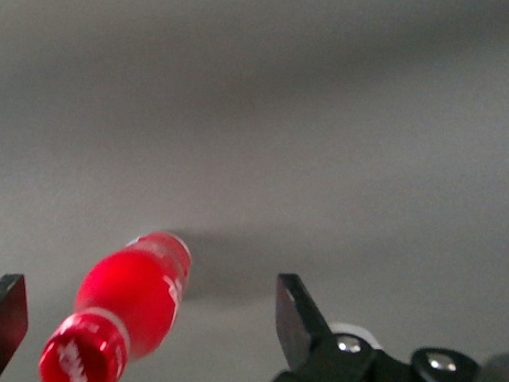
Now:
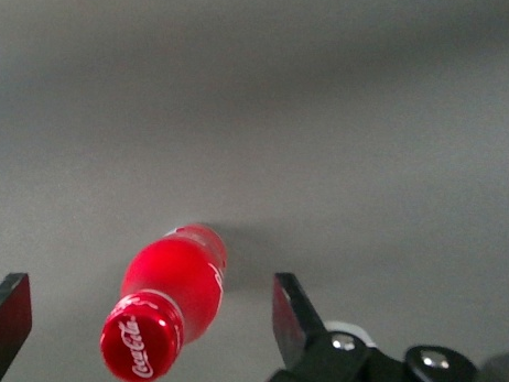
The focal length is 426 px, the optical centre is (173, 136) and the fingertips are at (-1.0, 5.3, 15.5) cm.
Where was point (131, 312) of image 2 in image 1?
[71, 334]
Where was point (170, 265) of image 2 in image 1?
[121, 281]
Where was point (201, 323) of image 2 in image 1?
[152, 338]
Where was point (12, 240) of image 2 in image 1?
out of view
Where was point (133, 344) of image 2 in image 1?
[72, 366]
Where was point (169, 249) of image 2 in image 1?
[123, 263]
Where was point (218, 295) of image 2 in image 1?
[172, 309]
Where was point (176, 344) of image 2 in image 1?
[118, 365]
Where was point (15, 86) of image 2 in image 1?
out of view
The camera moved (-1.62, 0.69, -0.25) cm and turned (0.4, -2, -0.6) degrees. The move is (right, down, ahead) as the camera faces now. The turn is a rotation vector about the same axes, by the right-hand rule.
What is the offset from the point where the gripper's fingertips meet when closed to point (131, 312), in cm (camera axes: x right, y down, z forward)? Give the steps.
Same point in image 1: (71, 334)
Lens distortion: small
Corrected for the turn = (71, 334) rotated by (-0.4, 2, 0.6) degrees = (84, 335)
Disparity in x = 84 − 131 = -47 px
Pixels from centre = 84 − 173 = -89 px
Depth = (focal length × move right − pixels from centre × move ahead) / disparity = (426 × (-1.62) − (-89) × (-0.25)) / (-47) = (-690.12 − 22.25) / (-47) = -712.37 / (-47) = 15.2 cm
Right of the camera = (x − centre x) × depth / focal length = (131 − 173) × 15.2 / 426 = -1.5 cm
Down from the camera = (y − centre y) × depth / focal length = (312 − 136) × 15.2 / 426 = 6.3 cm
Offset = (right, down, depth) − fingertips = (-1.5, 6.3, 15.2) − (-1.0, 5.3, 15.5) = (-0.5, 1.0, -0.3) cm
Would closing now pinch that exact spot? yes
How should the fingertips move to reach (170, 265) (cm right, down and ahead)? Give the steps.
Same point in image 1: (121, 281)
Lens distortion: small
Corrected for the turn = (121, 281) rotated by (-0.4, 2, 0.6) degrees = (134, 283)
Disparity in x = 134 − 170 = -36 px
Pixels from centre = 134 − 173 = -39 px
Depth = (focal length × move right − pixels from centre × move ahead) / disparity = (426 × (-1.62) − (-39) × (-0.25)) / (-36) = (-690.12 − 9.75) / (-36) = -699.87 / (-36) = 19.4 cm
Right of the camera = (x − centre x) × depth / focal length = (170 − 173) × 19.4 / 426 = -0.1 cm
Down from the camera = (y − centre y) × depth / focal length = (265 − 136) × 19.4 / 426 = 5.9 cm
Offset = (right, down, depth) − fingertips = (-0.1, 5.9, 19.4) − (-1.0, 5.3, 15.5) = (0.9, 0.6, 3.9) cm
Would closing now pinch that exact spot? no
